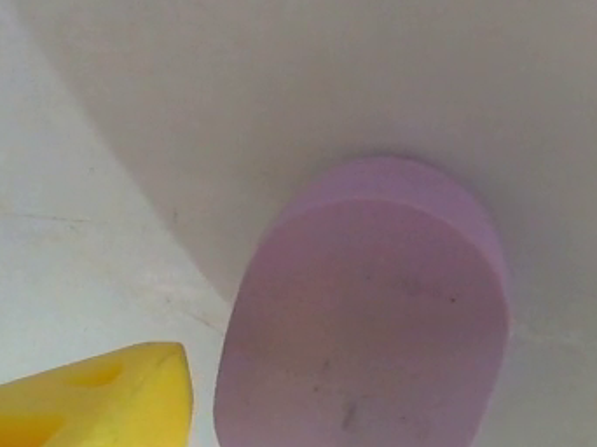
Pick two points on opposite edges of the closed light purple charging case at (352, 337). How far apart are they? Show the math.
Physical size ≈ 3.8 cm
Edges: (236, 299), (494, 385)
Size in the image = √((494 − 236)² + (385 − 299)²) = 272 px
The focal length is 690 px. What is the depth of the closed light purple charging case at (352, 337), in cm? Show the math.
Distance = focal length × physical size ÷ size in the image = 690 × 3.8 ÷ 272 = 9.6 cm
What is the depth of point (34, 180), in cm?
12.5
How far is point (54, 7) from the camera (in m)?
0.115
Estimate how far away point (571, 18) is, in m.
0.106
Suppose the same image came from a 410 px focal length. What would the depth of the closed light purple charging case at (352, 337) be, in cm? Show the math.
Distance = focal length × physical size ÷ size in the image = 410 × 3.8 ÷ 272 = 5.7 cm
